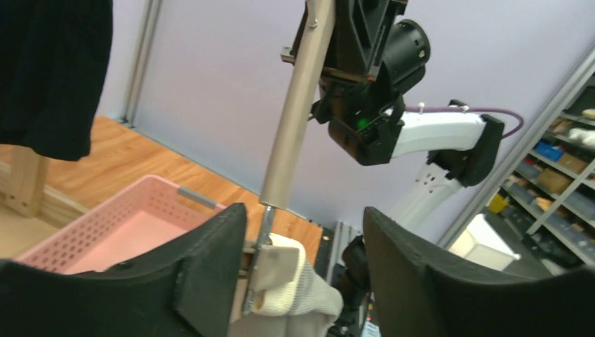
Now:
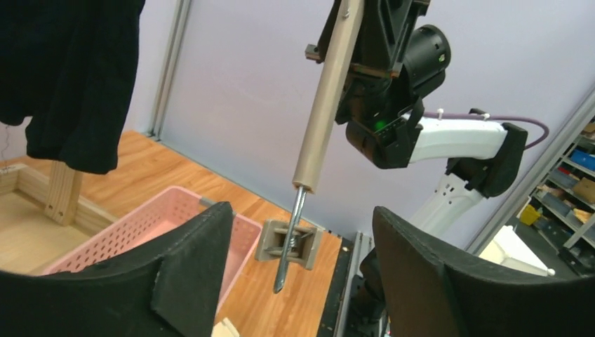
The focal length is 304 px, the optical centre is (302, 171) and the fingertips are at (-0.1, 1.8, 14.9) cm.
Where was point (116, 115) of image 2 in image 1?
[89, 97]
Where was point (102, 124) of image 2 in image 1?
[72, 106]
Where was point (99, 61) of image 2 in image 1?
[68, 36]
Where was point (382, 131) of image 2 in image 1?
[363, 130]
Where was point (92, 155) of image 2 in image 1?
[63, 140]
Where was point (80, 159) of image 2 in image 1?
[49, 145]
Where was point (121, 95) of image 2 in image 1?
[93, 75]
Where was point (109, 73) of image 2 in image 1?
[80, 51]
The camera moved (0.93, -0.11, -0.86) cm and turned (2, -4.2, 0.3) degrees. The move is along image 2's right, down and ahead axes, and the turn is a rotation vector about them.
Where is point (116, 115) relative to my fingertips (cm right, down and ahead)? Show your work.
Match in image 1: (89, 97)
Lens distortion: small
Without the rotation = (89, 97) rotated by (-2, 4.2, -0.3) degrees = (122, 112)
Disparity in x = 122 − 116 = 6 px, too small to triangulate
Depth by eye ≈ 27.2 cm
Right of the camera ≈ -16.9 cm
Down from the camera ≈ -5.1 cm
Offset = (right, down, depth) − fingertips = (-16.9, -5.1, 27.2) − (-0.1, 1.8, 14.9) = (-16.8, -6.9, 12.3) cm
Between the fingers? no
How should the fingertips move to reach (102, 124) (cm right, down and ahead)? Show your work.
Match in image 1: (72, 106)
Lens distortion: small
Without the rotation = (72, 106) rotated by (-2, 4.2, -0.3) degrees = (106, 121)
Disparity in x = 106 − 102 = 4 px, too small to triangulate
Depth by eye ≈ 27.0 cm
Right of the camera ≈ -18.0 cm
Down from the camera ≈ -4.2 cm
Offset = (right, down, depth) − fingertips = (-18.0, -4.2, 27.0) − (-0.1, 1.8, 14.9) = (-17.9, -6.0, 12.1) cm
Between the fingers? no
